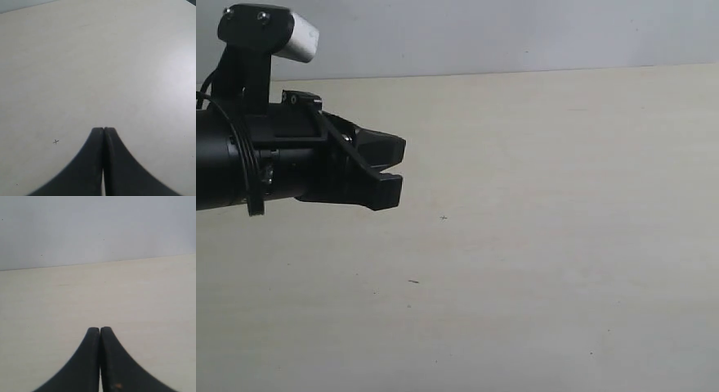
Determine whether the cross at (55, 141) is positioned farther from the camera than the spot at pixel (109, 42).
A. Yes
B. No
B

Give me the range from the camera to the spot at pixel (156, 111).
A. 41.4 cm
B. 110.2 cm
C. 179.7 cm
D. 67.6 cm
A

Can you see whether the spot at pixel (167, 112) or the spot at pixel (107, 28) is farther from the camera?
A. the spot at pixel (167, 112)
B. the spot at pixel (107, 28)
B

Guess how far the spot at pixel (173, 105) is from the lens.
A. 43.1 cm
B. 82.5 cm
A

